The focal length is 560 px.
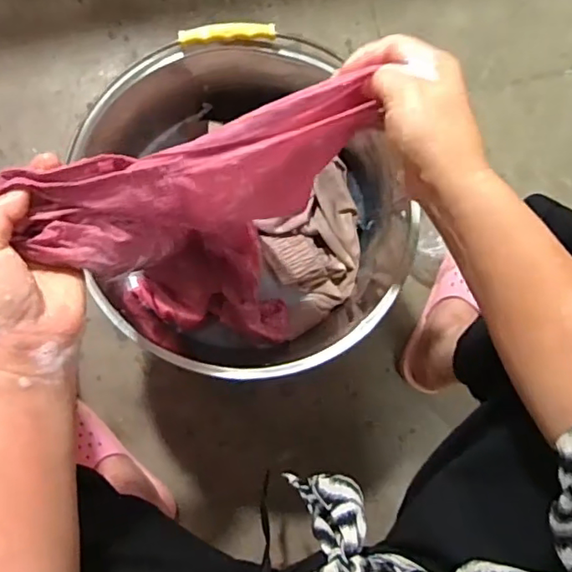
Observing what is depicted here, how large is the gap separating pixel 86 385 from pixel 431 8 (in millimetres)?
756

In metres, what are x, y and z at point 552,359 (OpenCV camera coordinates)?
(0.158, 0.044, 0.341)

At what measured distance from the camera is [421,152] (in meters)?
0.35

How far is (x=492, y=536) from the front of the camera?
44.5 cm

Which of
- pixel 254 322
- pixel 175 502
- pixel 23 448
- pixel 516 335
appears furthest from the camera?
pixel 175 502

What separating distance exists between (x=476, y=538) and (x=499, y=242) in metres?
0.25

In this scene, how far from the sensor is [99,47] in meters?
0.81

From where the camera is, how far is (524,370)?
35.6 centimetres

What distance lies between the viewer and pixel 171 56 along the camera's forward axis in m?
0.54

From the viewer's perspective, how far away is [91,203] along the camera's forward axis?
1.166ft

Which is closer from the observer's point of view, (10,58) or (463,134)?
(463,134)

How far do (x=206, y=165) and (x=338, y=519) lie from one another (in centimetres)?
29.3

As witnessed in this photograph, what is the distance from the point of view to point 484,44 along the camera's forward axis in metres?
0.86

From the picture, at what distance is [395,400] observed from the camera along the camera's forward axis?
81.3 centimetres

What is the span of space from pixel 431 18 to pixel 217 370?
0.66m

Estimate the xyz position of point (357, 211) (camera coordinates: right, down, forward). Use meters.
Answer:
(0.081, -0.085, 0.646)

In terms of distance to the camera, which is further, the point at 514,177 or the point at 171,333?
the point at 514,177

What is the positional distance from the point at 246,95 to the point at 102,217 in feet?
1.07

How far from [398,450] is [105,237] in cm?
58.8

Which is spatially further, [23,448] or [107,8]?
[107,8]

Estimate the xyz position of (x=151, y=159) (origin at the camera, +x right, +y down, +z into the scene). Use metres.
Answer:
(-0.088, -0.083, 0.361)

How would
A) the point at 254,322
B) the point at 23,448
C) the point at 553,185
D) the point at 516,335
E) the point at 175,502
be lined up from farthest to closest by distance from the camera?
1. the point at 553,185
2. the point at 175,502
3. the point at 254,322
4. the point at 516,335
5. the point at 23,448

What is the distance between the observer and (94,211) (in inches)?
14.15
